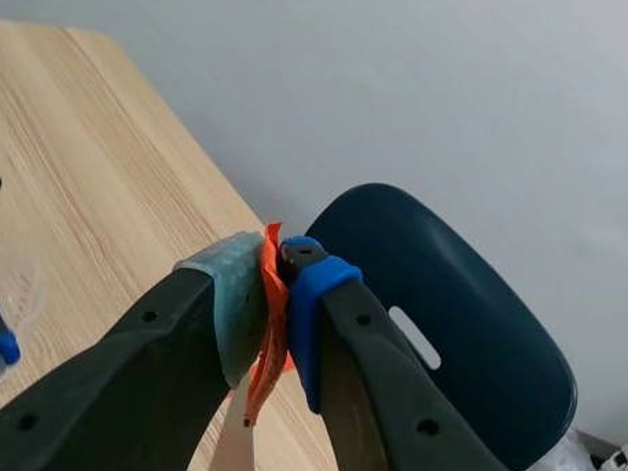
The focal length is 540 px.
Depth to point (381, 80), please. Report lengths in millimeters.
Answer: About 1071 mm.
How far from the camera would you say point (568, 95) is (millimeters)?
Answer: About 1049 mm.
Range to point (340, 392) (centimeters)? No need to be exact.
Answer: About 9 cm.
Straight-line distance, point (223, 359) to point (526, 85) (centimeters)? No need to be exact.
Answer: About 108 cm.
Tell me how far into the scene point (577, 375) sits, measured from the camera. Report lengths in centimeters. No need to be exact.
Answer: About 151 cm.
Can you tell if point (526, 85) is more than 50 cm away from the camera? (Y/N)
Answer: Y.
